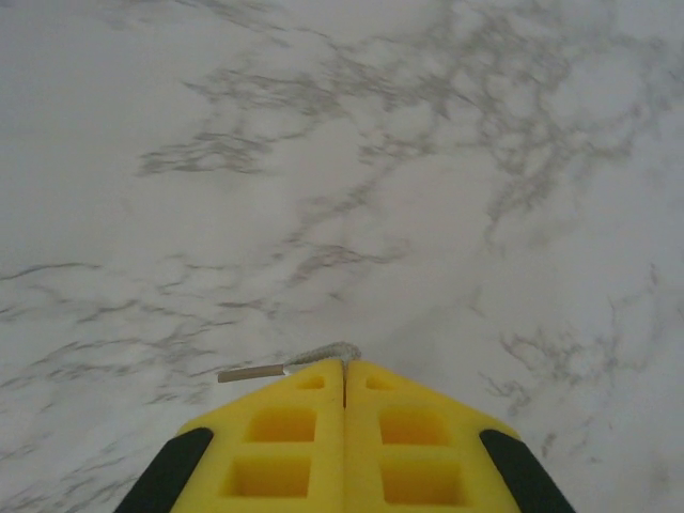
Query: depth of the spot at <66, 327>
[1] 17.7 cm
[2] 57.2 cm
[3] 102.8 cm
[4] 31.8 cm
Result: [1] 17.7 cm
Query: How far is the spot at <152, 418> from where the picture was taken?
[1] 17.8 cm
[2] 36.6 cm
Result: [1] 17.8 cm
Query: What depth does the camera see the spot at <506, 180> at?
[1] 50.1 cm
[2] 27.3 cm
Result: [2] 27.3 cm
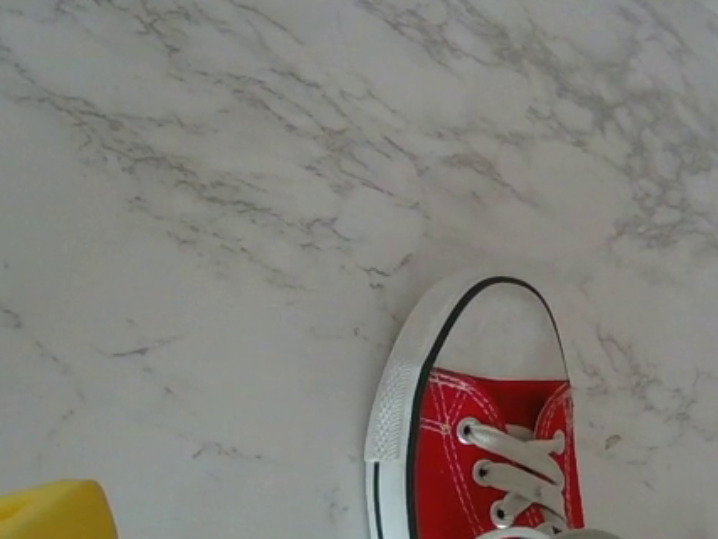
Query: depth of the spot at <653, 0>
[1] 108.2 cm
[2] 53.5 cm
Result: [2] 53.5 cm
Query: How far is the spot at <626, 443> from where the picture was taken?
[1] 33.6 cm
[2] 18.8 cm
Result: [1] 33.6 cm
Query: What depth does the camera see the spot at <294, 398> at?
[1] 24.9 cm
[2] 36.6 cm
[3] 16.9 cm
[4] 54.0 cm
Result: [1] 24.9 cm
